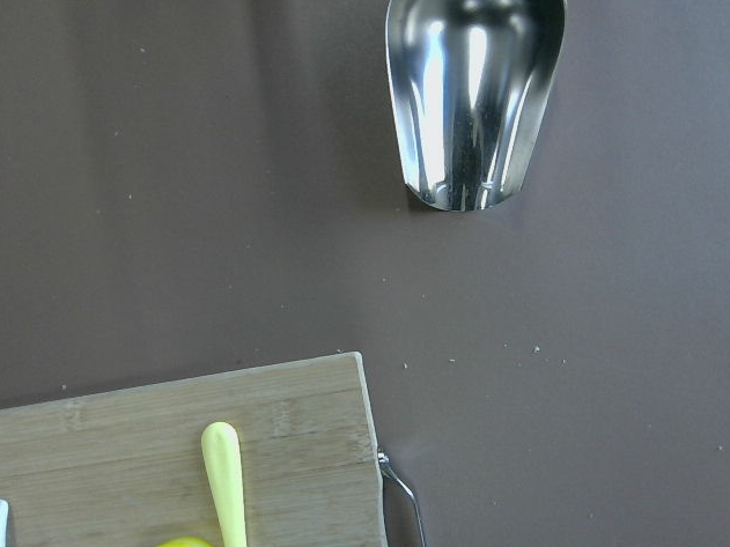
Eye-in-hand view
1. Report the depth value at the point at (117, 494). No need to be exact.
34 cm
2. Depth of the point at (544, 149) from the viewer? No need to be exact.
33 cm
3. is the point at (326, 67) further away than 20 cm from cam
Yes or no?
Yes
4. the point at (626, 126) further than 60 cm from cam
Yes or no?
No
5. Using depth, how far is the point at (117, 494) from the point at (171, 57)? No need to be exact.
28 cm
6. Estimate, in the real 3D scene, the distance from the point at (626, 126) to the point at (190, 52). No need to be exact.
28 cm
